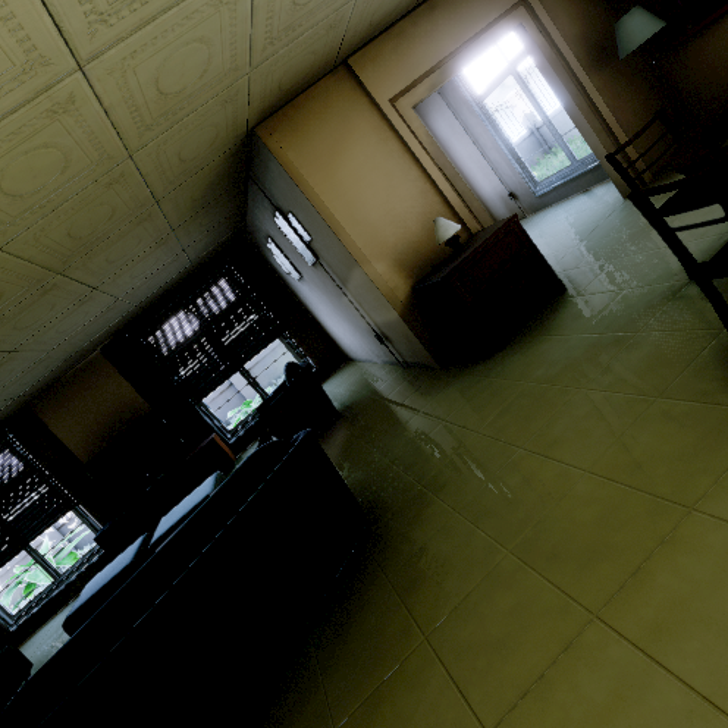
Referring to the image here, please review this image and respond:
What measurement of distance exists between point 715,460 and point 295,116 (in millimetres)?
3965

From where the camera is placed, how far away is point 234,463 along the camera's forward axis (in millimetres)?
7588

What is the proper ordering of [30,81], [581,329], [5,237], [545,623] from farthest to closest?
[581,329] > [5,237] > [30,81] > [545,623]

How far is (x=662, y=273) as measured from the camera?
10.6 ft

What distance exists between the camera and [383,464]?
3682 millimetres

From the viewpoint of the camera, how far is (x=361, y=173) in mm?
4307

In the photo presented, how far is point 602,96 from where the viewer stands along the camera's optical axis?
4.94 meters

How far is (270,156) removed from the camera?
164 inches

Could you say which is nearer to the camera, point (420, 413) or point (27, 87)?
point (27, 87)

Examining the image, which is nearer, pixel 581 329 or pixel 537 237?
pixel 581 329

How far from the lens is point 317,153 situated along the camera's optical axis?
4198 millimetres

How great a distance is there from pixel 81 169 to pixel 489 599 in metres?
3.14

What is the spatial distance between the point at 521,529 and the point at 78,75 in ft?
9.38

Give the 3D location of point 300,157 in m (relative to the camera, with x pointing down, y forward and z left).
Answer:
(-1.86, 4.16, 0.58)

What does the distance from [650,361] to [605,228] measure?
286 cm

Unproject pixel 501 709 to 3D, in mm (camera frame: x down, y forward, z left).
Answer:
(1093, 1531, -432)

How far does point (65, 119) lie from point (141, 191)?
4.40ft

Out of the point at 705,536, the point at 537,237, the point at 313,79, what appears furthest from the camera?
the point at 537,237

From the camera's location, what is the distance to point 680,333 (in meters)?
2.54

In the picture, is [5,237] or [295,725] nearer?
[295,725]

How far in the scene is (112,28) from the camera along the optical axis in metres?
1.97

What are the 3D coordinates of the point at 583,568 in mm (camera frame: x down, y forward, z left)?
(741, 1758, -794)

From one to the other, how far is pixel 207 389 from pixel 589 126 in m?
6.38
